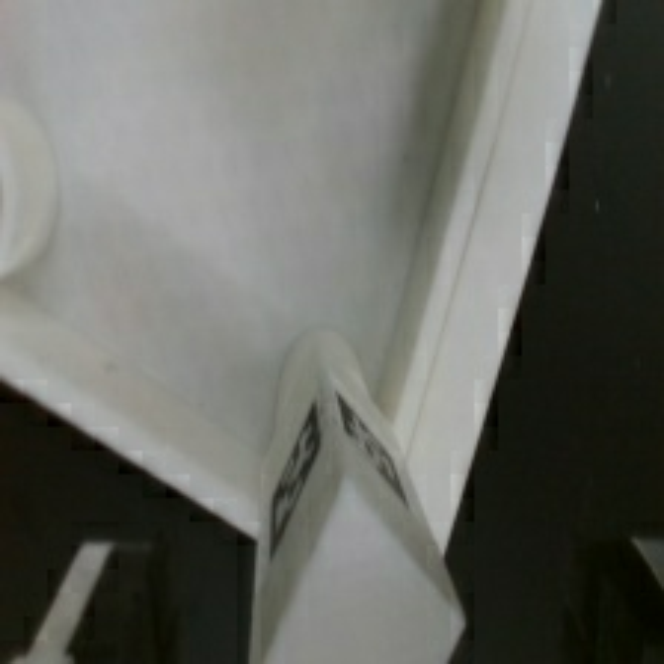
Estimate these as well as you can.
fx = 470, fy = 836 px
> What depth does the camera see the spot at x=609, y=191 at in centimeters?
Approx. 18.3 centimetres.
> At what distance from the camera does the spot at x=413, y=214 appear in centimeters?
Approx. 17.4 centimetres.
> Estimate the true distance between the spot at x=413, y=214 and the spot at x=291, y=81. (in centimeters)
Approx. 5.2 centimetres.
